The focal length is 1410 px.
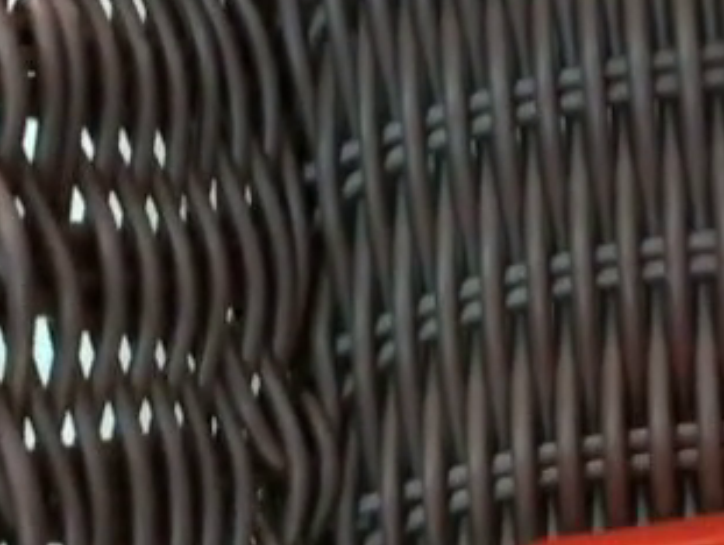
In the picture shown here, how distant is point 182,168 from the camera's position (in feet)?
0.537

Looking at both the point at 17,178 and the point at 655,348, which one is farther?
the point at 655,348

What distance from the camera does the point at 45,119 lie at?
14.8cm

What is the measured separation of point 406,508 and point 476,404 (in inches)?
0.62

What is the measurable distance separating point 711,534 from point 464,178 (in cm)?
6.7

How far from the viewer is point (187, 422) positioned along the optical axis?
16.0 cm

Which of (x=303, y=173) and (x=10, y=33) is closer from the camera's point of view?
(x=10, y=33)

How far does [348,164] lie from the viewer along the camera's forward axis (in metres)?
0.177

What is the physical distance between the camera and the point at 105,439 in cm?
15.0

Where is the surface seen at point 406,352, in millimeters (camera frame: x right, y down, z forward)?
(5, 10, 173)

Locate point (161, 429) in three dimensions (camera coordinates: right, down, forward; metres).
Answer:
(-0.022, 0.017, 0.155)

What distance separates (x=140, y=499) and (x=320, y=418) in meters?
0.029

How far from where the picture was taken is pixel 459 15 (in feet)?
0.571

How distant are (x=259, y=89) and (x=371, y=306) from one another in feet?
0.098

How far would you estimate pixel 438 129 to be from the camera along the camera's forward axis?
17.4 centimetres

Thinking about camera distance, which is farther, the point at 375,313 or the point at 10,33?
the point at 375,313

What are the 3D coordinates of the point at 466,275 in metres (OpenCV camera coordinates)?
(0.013, 0.000, 0.172)

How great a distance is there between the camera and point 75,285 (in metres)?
0.146

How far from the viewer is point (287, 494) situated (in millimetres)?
169

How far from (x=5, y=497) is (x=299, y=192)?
0.188ft

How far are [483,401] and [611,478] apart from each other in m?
0.018
